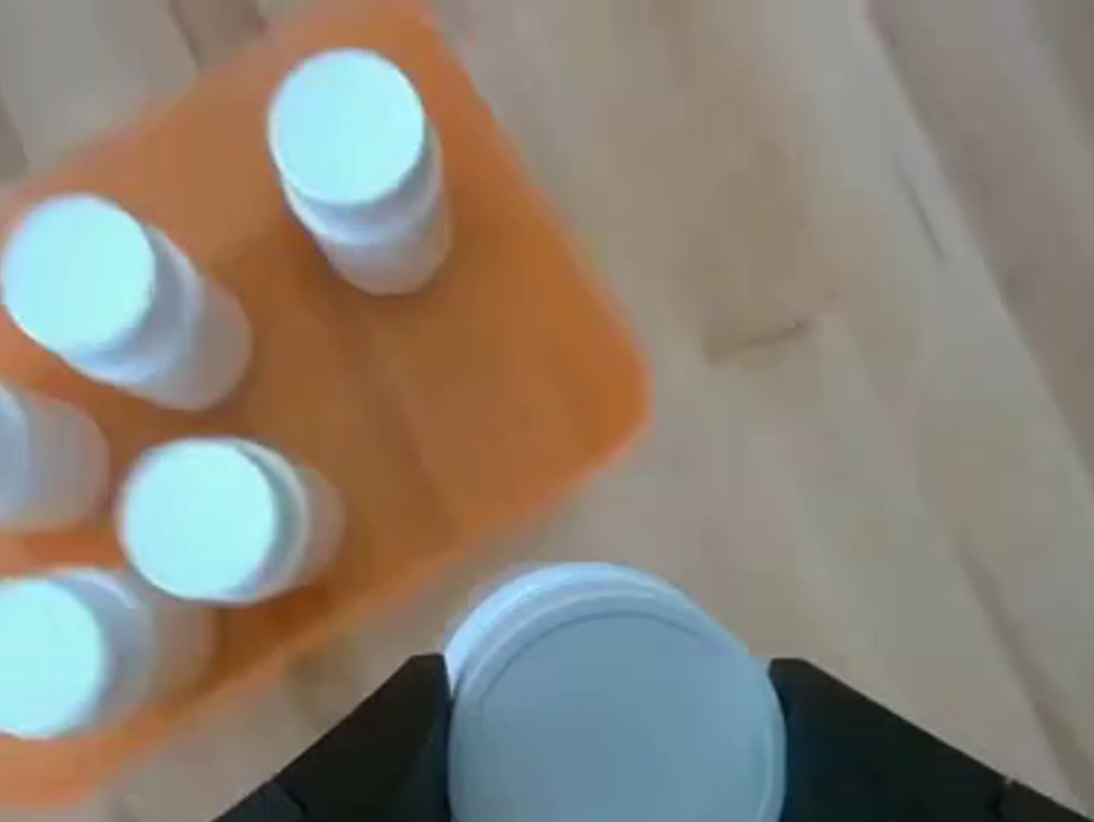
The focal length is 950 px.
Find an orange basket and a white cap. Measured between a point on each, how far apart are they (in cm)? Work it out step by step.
Orange basket: at (451, 396), depth ≈ 28.5 cm
White cap: at (77, 253), depth ≈ 21.2 cm
Difference across the image ≈ 8.2 cm
Depth difference = 28.5 − 21.2 = 7.3 cm
Distance = √(difference across the image² + depth difference²) = √(8.2² + 7.3²) = 11.0 cm
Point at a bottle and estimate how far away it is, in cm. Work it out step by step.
Location: (355, 150)
Opposite edges: (287, 201), (438, 146)
Span in pixels = √((438 − 287)² + (201 − 146)²) = 161 px
Real span ≈ 3.7 cm
Distance = focal length × real span ÷ span in pixels = 950 × 3.7 ÷ 161 = 21.8 cm
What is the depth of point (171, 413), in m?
0.284
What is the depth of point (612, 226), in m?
0.286
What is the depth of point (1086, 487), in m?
0.285
